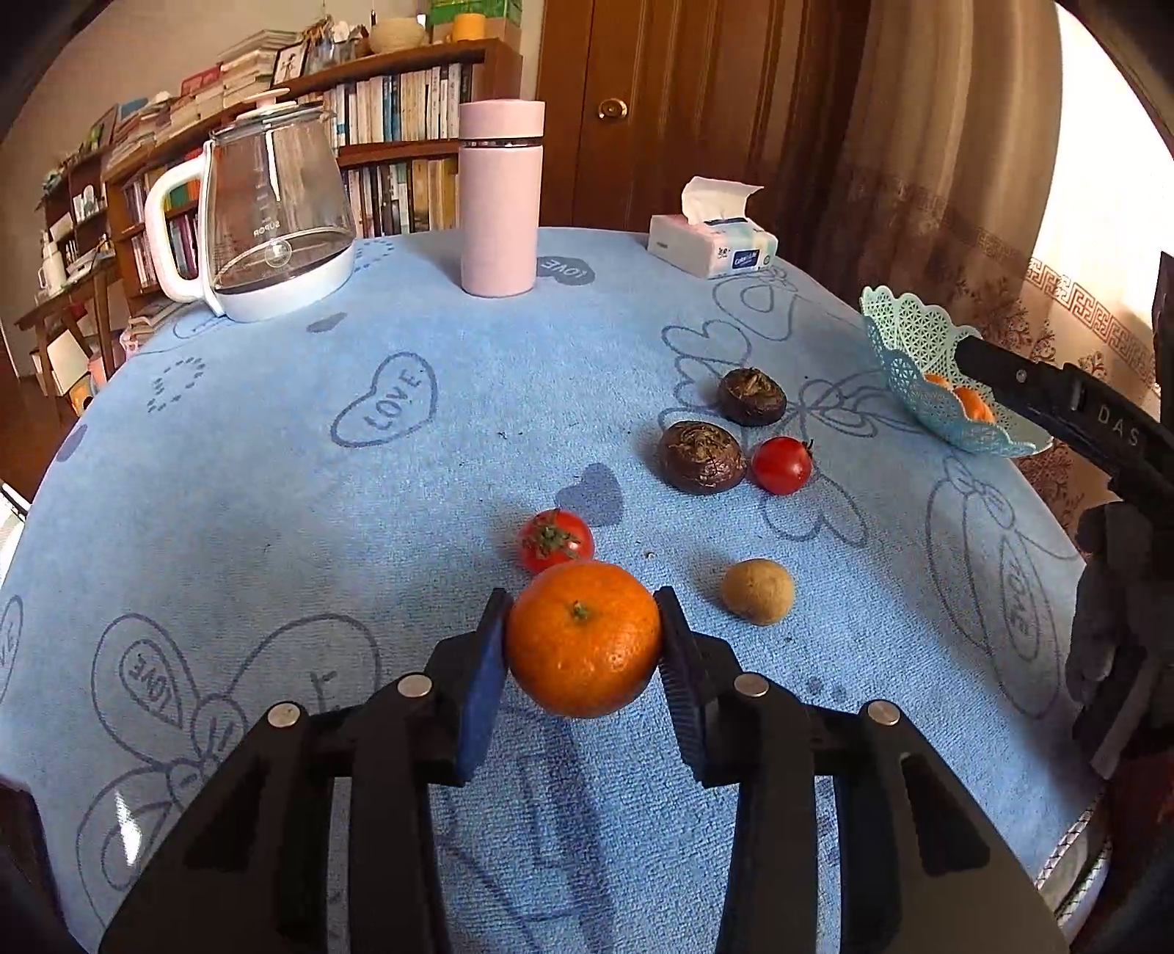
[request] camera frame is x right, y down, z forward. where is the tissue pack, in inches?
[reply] [5.0, -9.5, 15.2]
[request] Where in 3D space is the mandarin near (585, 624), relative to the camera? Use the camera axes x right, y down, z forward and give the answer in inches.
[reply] [0.0, 1.2, 3.7]
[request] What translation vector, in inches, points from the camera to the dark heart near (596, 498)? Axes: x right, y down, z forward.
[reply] [0.2, 0.3, 7.8]
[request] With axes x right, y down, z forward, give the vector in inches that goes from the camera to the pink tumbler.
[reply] [-2.3, -9.7, 9.5]
